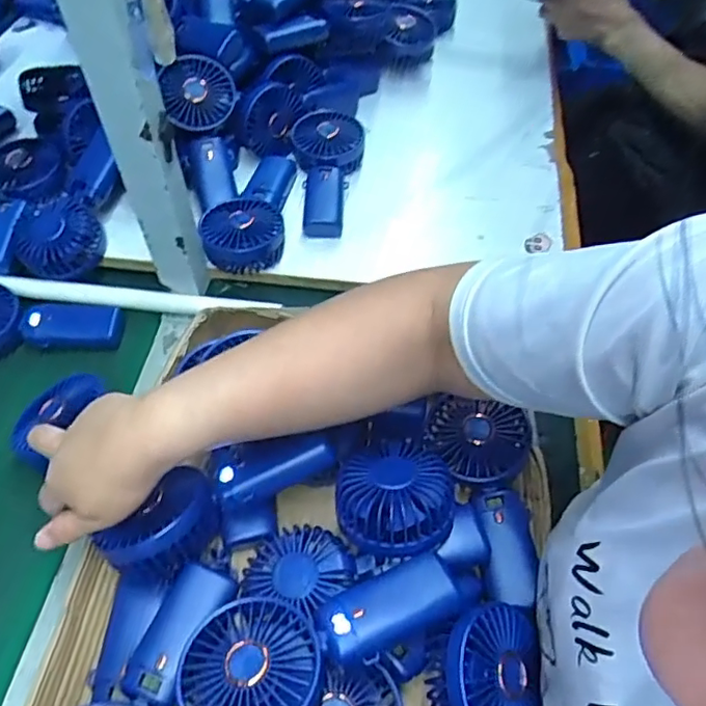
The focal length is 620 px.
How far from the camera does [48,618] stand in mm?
467

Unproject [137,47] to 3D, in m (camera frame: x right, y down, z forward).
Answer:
(-0.148, -0.211, 0.424)

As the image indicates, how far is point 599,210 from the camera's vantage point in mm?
814

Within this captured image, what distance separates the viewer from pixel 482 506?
0.482m

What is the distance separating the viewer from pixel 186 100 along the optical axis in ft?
2.205

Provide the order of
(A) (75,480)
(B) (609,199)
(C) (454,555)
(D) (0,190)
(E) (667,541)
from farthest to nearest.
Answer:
(B) (609,199) > (D) (0,190) > (C) (454,555) > (A) (75,480) > (E) (667,541)

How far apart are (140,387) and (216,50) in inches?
16.77

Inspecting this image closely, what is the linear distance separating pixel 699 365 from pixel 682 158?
753 mm

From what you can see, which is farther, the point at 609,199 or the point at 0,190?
the point at 609,199

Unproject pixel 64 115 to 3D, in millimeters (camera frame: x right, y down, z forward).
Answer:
(-315, -260, 673)

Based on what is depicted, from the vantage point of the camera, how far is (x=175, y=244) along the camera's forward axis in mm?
574

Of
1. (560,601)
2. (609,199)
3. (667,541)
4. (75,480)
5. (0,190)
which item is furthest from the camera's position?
(609,199)

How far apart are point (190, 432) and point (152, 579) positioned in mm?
151

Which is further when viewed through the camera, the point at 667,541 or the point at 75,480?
the point at 75,480

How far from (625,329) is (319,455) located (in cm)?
24.6

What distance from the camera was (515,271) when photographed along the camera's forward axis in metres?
0.363

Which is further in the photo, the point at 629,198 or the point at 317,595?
the point at 629,198

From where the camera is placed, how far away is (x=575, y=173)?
0.806m

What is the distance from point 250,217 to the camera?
630 millimetres

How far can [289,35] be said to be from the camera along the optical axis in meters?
0.734

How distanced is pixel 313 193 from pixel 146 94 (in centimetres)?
25.4

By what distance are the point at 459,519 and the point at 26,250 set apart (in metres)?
0.501

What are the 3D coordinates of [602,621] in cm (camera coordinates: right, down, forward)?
(11.8, 12.7, 29.1)
